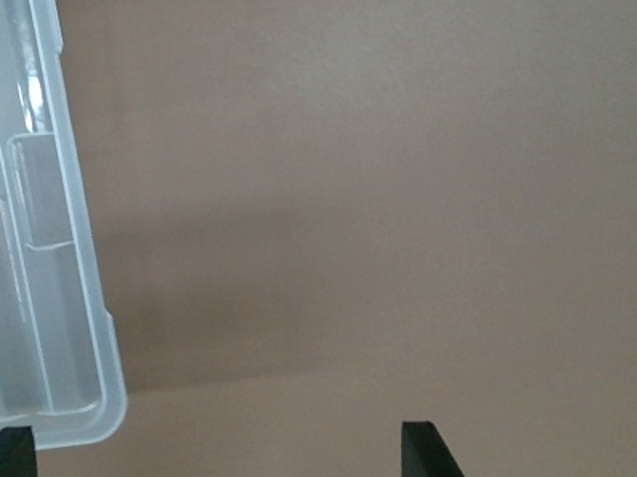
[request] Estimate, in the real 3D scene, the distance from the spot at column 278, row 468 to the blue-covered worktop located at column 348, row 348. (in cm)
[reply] Not in this picture
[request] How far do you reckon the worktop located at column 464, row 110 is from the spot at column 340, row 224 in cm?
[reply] About 16.6 cm
